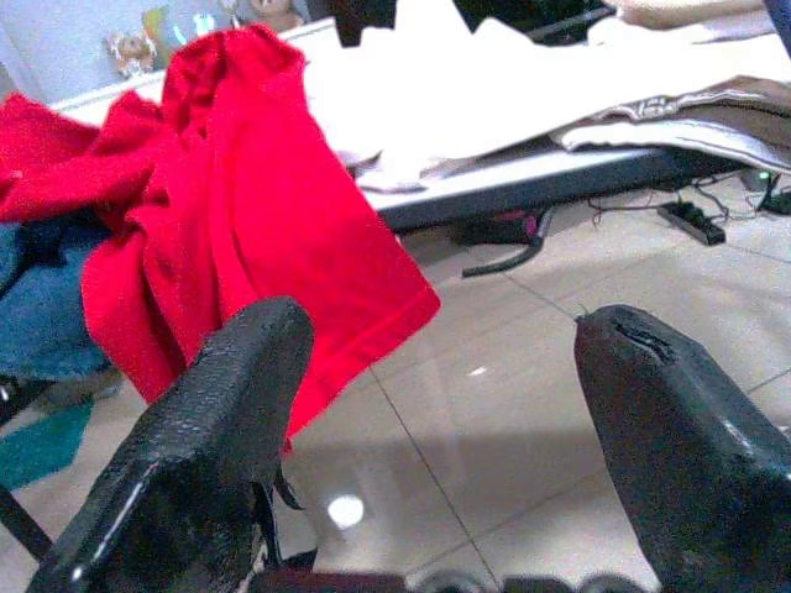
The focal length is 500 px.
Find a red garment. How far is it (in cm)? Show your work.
Position in the image: (224, 197)
Edges: (84, 303), (337, 161)
Apparent size = sqrt((337 - 84)**2 + (303 - 161)**2) = 290 px
Real size ~ 20.2 cm
Distance from the camera = focal length * real size / apparent size = 500 * 20.2 / 290 = 34.8 cm
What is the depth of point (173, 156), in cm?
38.4
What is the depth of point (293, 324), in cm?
9.3
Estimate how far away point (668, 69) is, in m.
0.331
